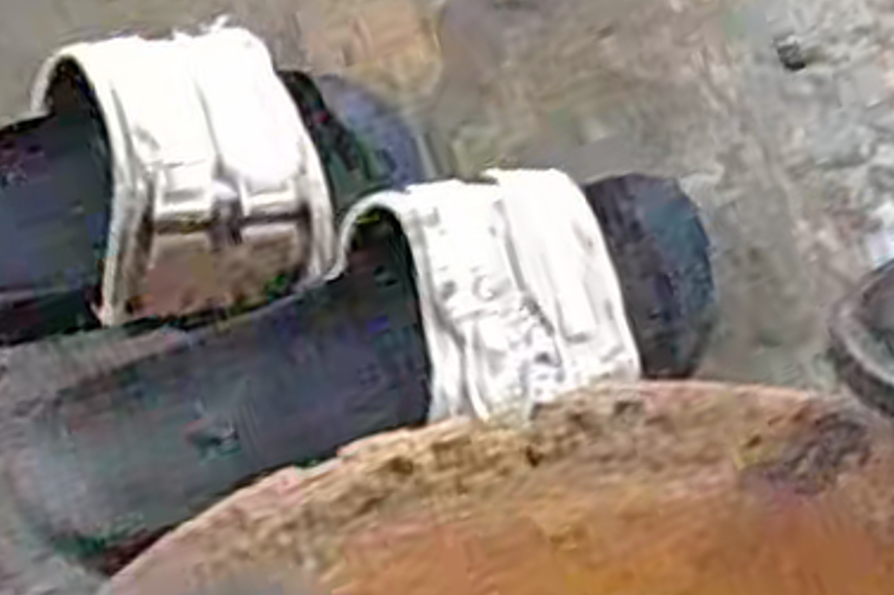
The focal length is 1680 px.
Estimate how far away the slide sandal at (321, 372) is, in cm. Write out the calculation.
Opposite edges: (12, 469), (709, 236)
True span ≈ 25.4 cm
Span in pixels = √((709 - 12)² + (469 - 236)²) = 735 px
Depth = focal length × true span / span in pixels = 1680 × 25.4 / 735 = 58.1 cm
